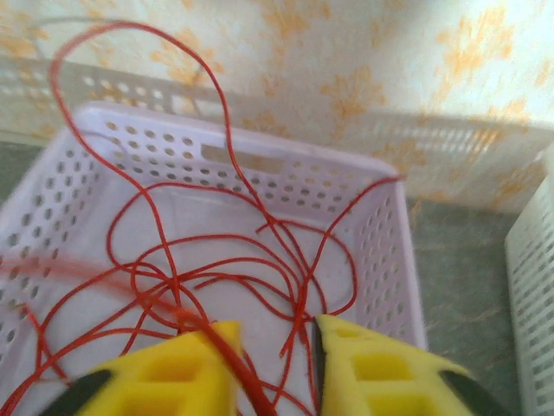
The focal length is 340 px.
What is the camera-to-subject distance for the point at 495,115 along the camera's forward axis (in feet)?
1.000

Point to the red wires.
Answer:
(227, 276)

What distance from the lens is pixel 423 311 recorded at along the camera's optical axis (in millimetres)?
298

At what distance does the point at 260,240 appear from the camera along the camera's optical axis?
29.9cm

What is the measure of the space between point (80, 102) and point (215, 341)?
1.055 ft

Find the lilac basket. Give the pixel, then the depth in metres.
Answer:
(381,260), 0.259 metres

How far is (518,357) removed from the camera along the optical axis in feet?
0.921

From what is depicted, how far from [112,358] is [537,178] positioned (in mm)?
433

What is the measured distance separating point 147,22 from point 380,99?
19.9cm

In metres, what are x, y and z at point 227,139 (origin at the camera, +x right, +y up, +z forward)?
(-0.035, 0.053, 0.264)

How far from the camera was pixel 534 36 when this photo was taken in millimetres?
249

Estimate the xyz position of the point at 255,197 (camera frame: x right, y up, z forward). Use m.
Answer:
(-0.015, 0.010, 0.291)

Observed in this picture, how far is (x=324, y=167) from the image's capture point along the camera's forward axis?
0.275 m

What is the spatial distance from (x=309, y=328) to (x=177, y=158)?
0.175 m

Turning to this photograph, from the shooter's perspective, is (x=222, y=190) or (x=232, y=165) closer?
(x=232, y=165)

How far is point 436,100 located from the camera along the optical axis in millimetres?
296

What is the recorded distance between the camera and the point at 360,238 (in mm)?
298

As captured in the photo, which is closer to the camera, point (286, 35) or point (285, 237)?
point (286, 35)

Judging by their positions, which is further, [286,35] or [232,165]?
[232,165]
